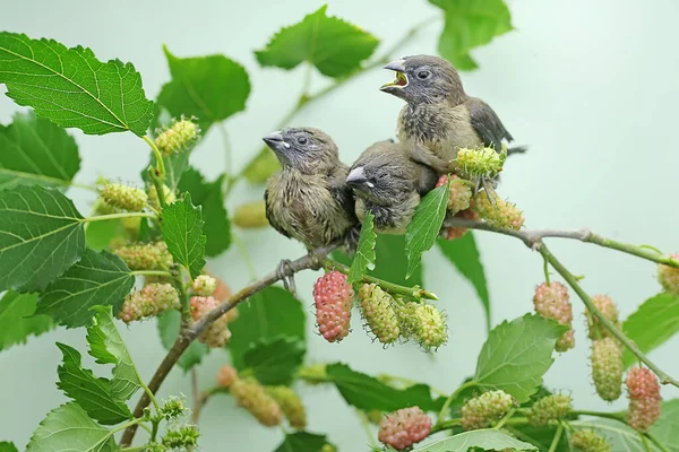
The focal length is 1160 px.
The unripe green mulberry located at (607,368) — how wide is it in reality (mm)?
12 mm.
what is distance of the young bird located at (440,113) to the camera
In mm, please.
432 mm.
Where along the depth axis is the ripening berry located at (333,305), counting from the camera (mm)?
394 mm.
